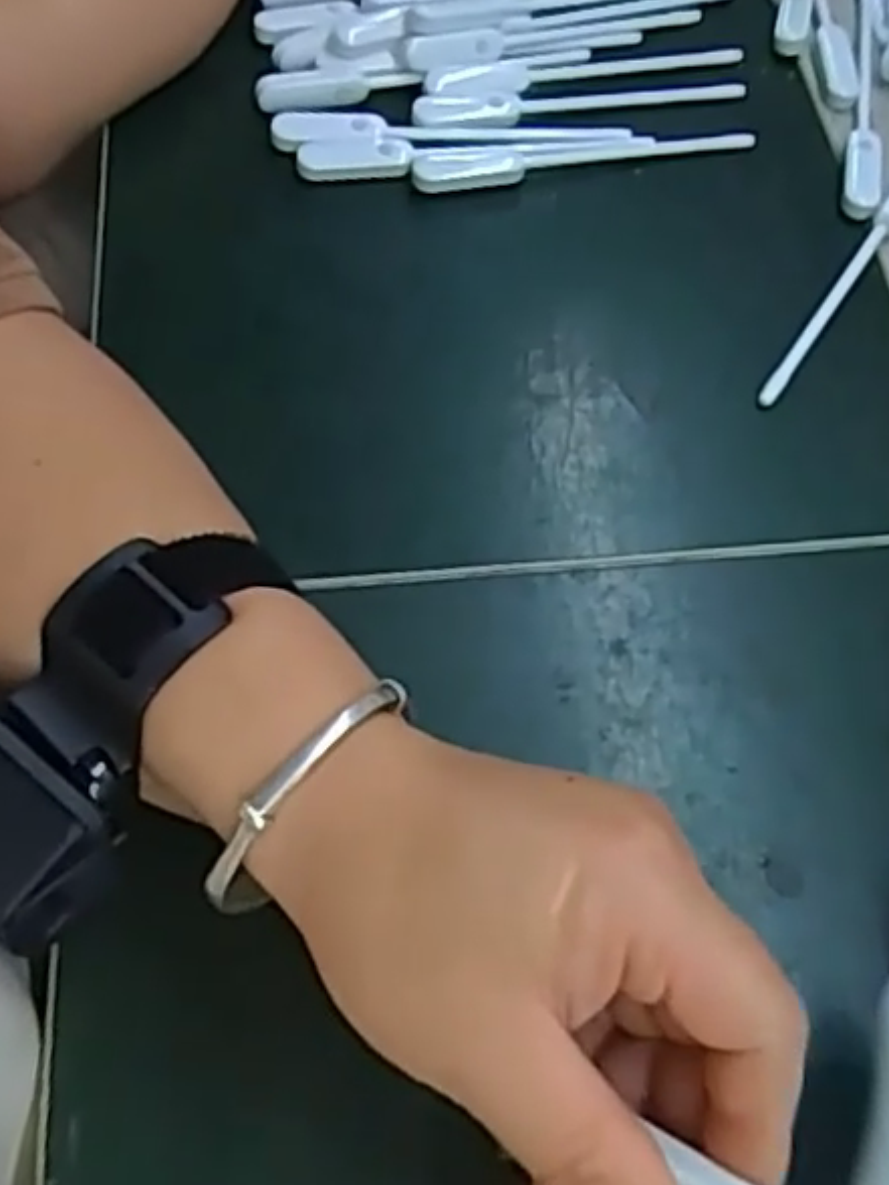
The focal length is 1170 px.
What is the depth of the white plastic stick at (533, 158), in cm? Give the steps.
Opposite edges: (411, 167), (750, 149)
Physical span ≈ 13.4 cm
Span in pixels = sqrt((750 - 411)^2 + (167 - 149)^2) = 339 px
Distance = focal length * physical span / span in pixels = 1170 * 13.4 / 339 = 46.2 cm
